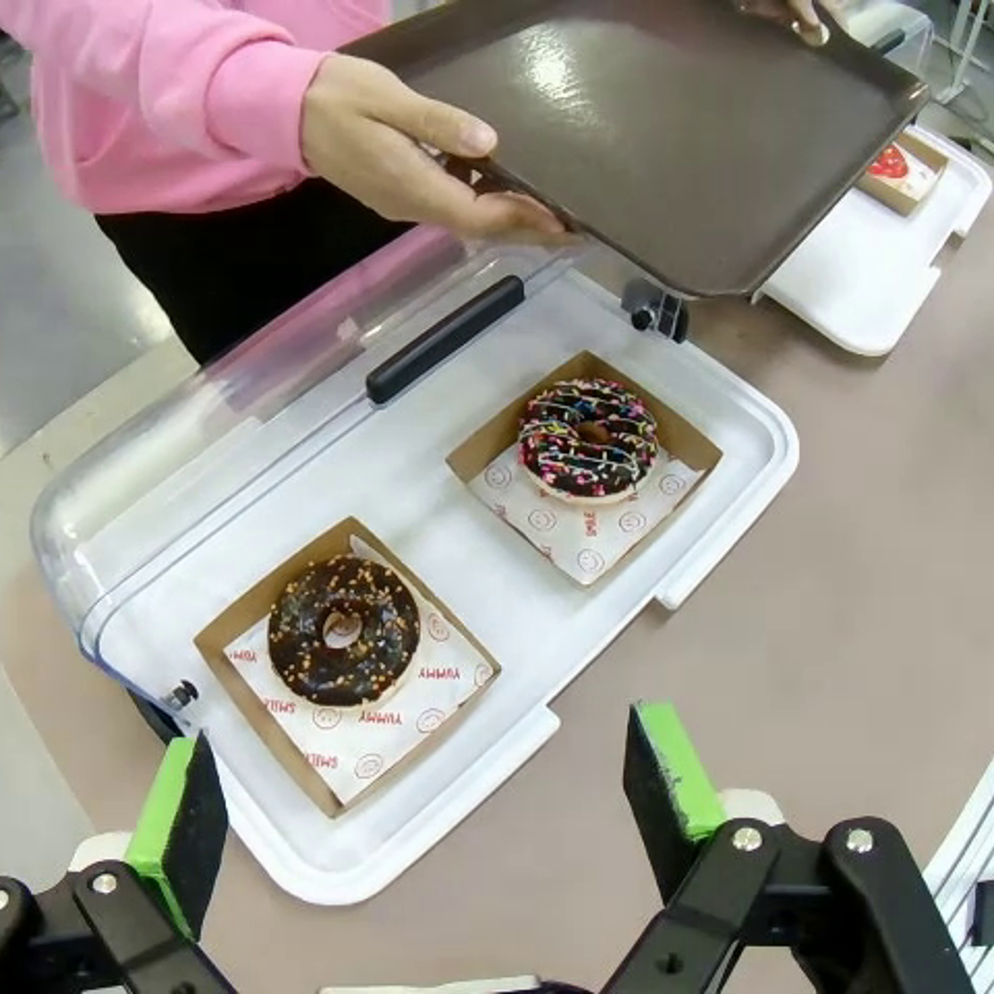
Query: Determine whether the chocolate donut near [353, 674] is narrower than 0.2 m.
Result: yes
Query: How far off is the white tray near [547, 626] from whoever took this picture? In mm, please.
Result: 454
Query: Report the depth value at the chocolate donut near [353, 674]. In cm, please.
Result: 42.6
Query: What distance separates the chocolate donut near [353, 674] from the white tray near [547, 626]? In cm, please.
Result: 12.4
